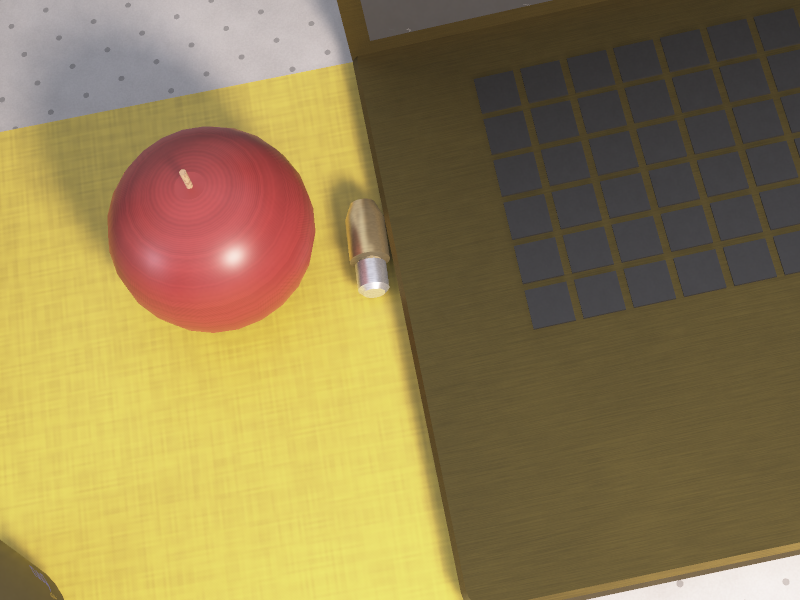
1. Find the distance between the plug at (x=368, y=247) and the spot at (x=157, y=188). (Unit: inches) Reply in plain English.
I get 3.5 inches.
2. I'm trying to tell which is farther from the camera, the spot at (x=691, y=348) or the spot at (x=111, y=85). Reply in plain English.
The spot at (x=111, y=85).
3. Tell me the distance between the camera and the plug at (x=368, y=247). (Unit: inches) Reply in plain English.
Approximately 23.9 inches.
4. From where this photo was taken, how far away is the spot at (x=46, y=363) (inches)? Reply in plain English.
It's 24.5 inches away.
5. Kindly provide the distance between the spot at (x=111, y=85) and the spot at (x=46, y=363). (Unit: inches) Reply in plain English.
My estimate is 5.0 inches.
